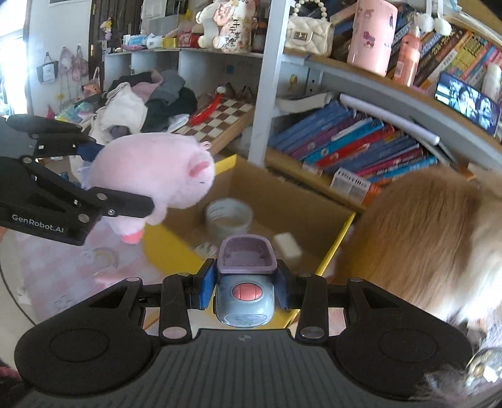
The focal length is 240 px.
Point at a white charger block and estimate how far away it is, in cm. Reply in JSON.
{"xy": [286, 248], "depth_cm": 35.8}
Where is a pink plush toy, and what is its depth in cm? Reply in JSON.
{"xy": [171, 169], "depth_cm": 16.8}
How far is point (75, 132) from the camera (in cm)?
16.4
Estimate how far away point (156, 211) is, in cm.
16.7
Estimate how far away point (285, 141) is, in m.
0.617
